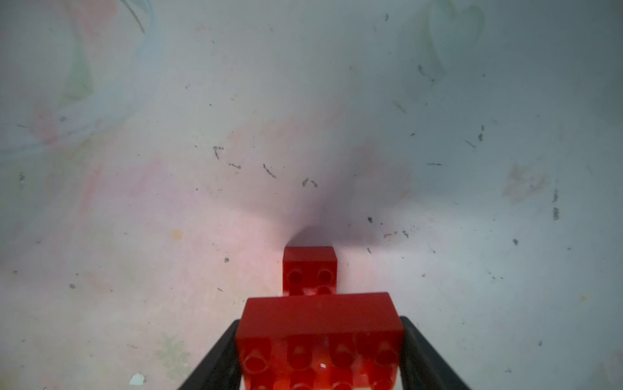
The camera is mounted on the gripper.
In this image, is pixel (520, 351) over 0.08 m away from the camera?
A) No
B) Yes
B
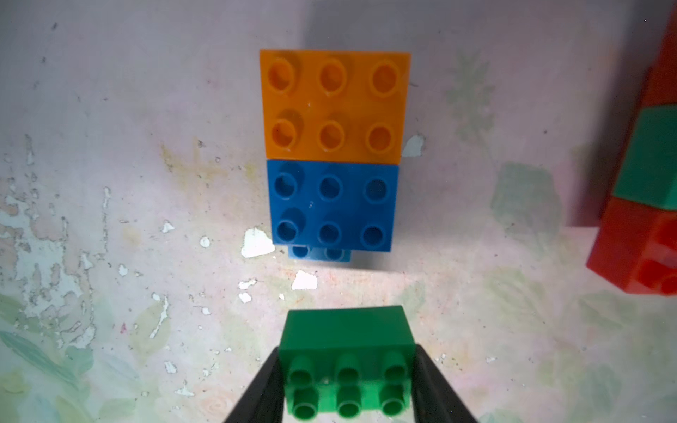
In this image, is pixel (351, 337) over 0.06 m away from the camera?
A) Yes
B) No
A
